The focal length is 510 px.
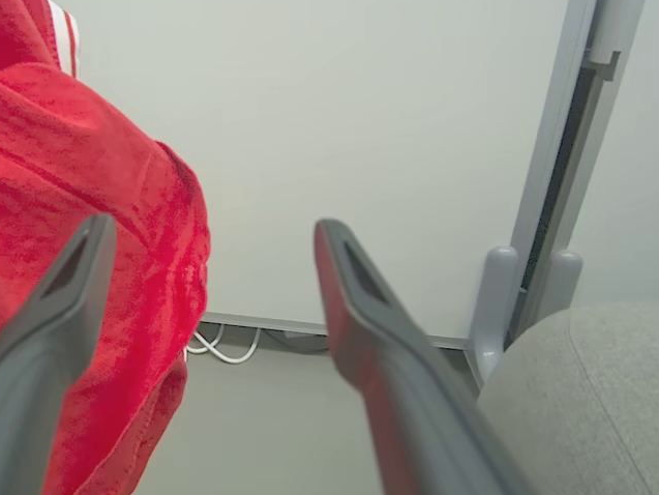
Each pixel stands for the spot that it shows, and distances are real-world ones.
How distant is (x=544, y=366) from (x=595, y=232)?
374 mm

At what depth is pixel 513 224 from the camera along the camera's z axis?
737 millimetres

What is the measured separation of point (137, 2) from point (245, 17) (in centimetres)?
14.1

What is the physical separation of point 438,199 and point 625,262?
0.265 meters

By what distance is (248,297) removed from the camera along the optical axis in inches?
31.53

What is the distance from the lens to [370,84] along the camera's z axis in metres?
0.641

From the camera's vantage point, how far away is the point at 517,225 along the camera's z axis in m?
0.737

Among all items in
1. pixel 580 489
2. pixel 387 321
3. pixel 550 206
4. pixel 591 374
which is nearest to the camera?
pixel 387 321

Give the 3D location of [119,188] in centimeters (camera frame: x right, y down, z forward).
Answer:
(-6.9, -1.9, 15.6)

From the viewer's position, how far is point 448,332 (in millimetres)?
827

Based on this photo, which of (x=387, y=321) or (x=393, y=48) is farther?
(x=393, y=48)

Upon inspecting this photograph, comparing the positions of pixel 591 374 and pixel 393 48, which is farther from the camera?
pixel 393 48

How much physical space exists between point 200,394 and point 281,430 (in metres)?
0.136

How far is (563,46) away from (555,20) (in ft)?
0.105

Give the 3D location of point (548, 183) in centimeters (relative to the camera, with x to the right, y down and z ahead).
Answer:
(27.7, -8.4, 71.8)

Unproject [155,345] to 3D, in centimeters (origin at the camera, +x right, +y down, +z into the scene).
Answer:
(-6.0, 3.4, 16.9)

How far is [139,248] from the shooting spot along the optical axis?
16.4 cm

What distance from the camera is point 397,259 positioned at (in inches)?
30.06

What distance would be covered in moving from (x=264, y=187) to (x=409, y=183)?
194 mm

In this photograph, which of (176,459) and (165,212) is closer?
(165,212)

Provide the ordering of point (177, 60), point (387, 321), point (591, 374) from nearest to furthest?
point (387, 321) < point (591, 374) < point (177, 60)

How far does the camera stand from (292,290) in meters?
0.792

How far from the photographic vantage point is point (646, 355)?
403 mm
